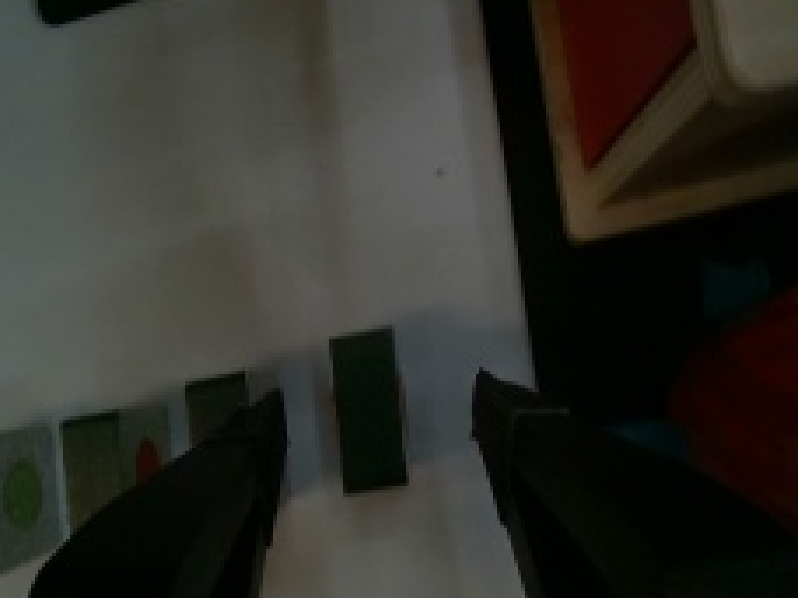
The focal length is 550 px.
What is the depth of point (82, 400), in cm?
21.7
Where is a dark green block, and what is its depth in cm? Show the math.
Pixel: (365, 365)
Edges: (336, 414), (402, 407)
Apparent size = sqrt((402 - 336)**2 + (414 - 407)**2) = 66 px
Real size ~ 2.1 cm
Depth = focal length * real size / apparent size = 550 * 2.1 / 66 = 17.5 cm
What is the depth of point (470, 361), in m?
0.202
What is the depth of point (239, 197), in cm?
21.5
